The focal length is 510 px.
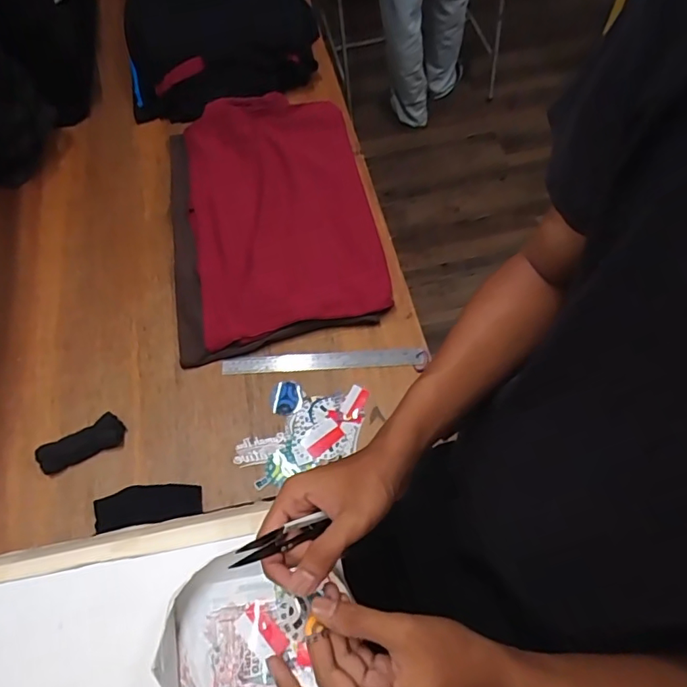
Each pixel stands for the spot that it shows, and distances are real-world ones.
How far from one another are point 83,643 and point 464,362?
19.14 inches

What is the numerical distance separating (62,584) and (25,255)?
64.6 cm

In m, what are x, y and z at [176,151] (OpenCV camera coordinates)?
(-0.340, -0.390, 1.034)

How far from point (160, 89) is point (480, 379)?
3.238ft

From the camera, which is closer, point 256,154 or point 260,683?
point 260,683

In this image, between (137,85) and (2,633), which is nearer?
(2,633)

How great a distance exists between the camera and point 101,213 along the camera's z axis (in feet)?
3.178

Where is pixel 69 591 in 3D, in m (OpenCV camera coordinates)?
(-0.298, 0.270, 0.532)

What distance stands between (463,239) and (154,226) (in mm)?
1282

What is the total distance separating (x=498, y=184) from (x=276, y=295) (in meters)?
1.543

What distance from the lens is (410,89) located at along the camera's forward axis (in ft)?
6.628

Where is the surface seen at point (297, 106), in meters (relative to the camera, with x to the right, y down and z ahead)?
(-0.099, -0.500, 1.084)

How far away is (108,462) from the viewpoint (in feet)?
2.511

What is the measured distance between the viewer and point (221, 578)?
1.736 feet

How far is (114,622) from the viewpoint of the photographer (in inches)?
20.46

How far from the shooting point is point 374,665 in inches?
14.02

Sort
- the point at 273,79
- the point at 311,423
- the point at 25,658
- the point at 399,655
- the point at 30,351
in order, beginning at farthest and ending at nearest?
the point at 273,79, the point at 30,351, the point at 311,423, the point at 25,658, the point at 399,655

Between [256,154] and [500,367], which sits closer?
[500,367]

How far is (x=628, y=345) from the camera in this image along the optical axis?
1.456 feet

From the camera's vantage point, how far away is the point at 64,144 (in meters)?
1.063

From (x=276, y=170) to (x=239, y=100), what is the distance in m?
0.185

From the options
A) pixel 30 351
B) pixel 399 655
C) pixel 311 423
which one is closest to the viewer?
pixel 399 655

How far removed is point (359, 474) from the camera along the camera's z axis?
38.5 cm
